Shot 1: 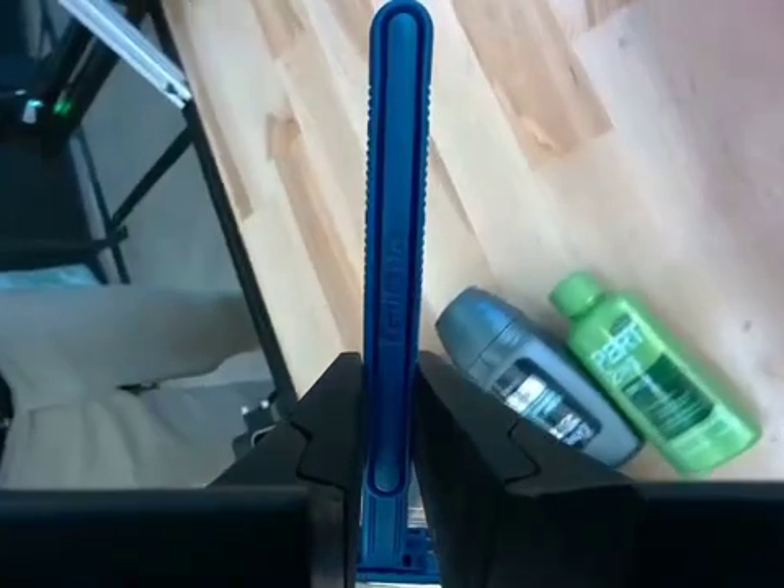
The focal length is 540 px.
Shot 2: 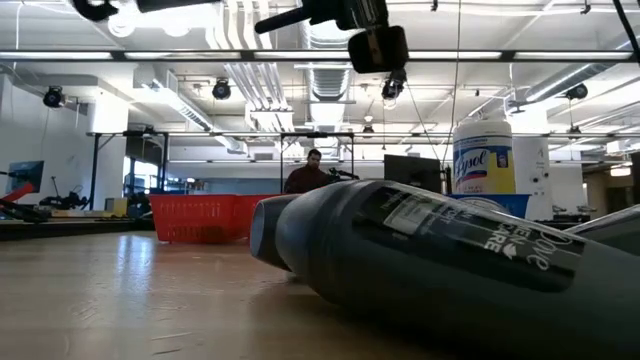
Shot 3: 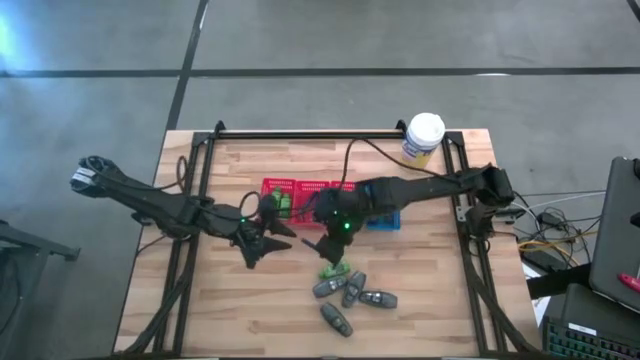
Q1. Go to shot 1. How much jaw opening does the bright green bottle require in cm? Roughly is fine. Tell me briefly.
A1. Something like 4 centimeters.

